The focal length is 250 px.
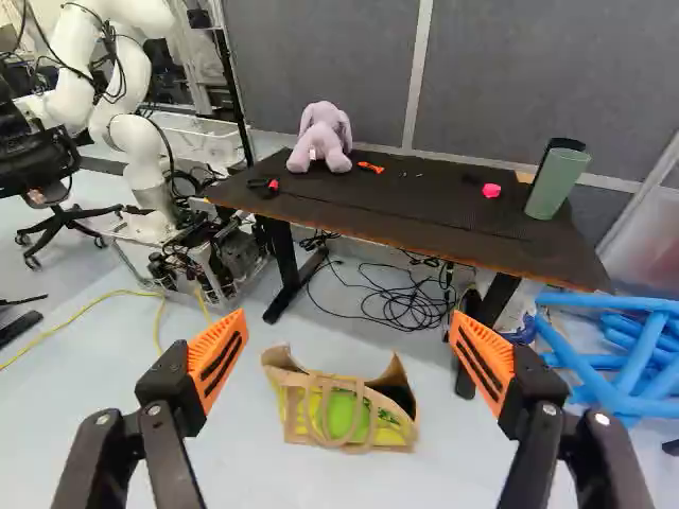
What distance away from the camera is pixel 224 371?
14.7 centimetres

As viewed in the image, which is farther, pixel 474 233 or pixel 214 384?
pixel 474 233

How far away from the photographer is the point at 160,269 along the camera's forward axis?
1.247 metres

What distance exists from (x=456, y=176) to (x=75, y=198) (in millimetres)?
3033

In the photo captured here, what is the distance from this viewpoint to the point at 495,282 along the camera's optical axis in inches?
33.41

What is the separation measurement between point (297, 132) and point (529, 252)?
3.773ft

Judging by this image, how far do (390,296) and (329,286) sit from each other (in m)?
0.339

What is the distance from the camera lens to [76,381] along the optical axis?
100.7 centimetres

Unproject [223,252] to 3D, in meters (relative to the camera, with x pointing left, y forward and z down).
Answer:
(0.554, 1.125, -0.053)

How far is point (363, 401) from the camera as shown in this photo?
2.521 feet

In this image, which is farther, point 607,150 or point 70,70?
point 607,150

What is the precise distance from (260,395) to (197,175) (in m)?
1.025

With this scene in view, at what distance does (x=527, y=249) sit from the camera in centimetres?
60.7

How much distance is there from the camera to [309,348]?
3.690 feet

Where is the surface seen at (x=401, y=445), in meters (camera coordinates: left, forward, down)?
(-0.173, 0.819, 0.587)

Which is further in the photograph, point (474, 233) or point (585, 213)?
point (585, 213)

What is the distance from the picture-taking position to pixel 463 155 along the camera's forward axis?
104.4cm

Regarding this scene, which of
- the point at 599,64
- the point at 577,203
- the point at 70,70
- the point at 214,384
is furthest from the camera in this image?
the point at 577,203

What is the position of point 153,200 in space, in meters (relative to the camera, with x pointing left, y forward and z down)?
(0.765, 0.990, -0.252)

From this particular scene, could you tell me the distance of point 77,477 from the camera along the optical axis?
0.263 feet

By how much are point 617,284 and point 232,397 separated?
5.596ft

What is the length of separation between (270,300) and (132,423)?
1.272m

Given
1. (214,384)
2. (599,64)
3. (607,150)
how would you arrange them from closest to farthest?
(214,384) → (599,64) → (607,150)
